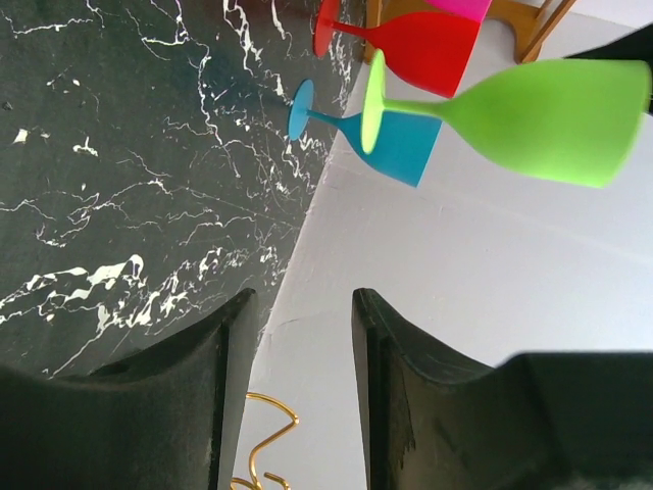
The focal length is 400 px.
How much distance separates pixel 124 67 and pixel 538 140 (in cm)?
24.2

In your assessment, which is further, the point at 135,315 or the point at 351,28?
the point at 351,28

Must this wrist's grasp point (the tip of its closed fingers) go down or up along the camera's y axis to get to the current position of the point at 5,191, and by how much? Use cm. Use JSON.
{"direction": "up", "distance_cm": 4.0}

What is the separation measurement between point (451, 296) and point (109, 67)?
682 millimetres

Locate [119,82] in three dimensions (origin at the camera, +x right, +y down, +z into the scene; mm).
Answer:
(-103, -83, 198)

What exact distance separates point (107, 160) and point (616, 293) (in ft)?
2.74

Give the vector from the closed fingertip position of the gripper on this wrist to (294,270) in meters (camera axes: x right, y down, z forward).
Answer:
(-0.056, 0.024, 0.628)

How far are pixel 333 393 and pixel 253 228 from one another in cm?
43.6

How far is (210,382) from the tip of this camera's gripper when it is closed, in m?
0.07

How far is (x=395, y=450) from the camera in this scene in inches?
3.28

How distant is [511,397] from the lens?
0.132ft

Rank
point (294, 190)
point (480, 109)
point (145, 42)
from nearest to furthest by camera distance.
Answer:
point (145, 42), point (480, 109), point (294, 190)

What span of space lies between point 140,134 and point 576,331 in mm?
789

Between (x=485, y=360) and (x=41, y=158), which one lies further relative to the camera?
(x=485, y=360)

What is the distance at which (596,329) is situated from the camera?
0.73 m

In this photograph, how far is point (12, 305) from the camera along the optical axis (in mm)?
184

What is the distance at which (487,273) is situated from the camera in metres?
0.75

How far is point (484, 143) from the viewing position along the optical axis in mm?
276

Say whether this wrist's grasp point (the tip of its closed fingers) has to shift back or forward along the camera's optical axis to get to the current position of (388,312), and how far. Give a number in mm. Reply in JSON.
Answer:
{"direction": "back", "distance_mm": 38}

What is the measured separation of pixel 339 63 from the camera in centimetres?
58.6

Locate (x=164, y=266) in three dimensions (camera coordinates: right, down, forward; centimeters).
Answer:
(-12.5, 1.4, 30.7)

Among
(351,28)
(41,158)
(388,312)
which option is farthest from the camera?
(351,28)

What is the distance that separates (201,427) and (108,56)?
18.0 centimetres

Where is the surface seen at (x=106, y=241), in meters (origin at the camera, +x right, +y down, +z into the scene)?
(-0.128, -0.004, 0.231)

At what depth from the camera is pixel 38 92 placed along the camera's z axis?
15.9 cm

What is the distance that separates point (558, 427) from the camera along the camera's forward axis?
0.108ft

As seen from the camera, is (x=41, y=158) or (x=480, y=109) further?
(x=480, y=109)
